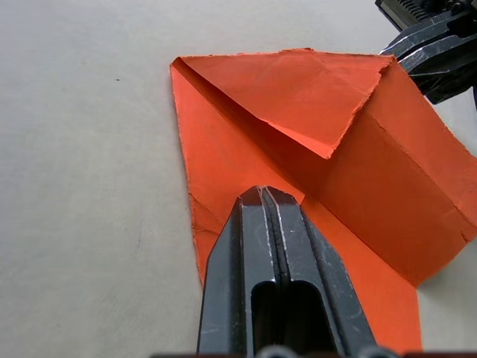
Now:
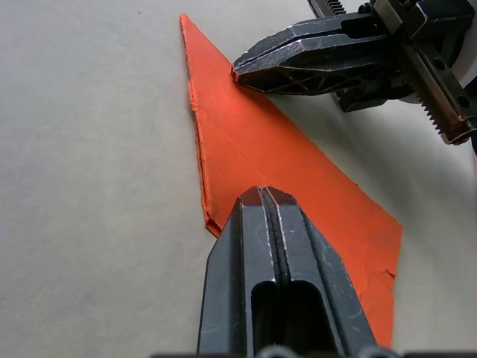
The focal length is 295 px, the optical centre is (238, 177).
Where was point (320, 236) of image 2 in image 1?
on the gripper
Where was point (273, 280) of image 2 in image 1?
on the gripper
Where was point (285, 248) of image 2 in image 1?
on the gripper
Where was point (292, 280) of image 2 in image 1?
on the gripper
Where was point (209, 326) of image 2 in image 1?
on the gripper
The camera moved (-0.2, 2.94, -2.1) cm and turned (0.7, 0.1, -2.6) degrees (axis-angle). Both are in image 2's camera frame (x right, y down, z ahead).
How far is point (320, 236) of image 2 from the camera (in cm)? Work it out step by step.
In image 1: it moves with the camera, so can't triangulate
Estimated depth ≈ 7.2 cm
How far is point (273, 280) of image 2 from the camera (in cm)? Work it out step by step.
In image 1: it moves with the camera, so can't triangulate
Estimated depth ≈ 5.9 cm
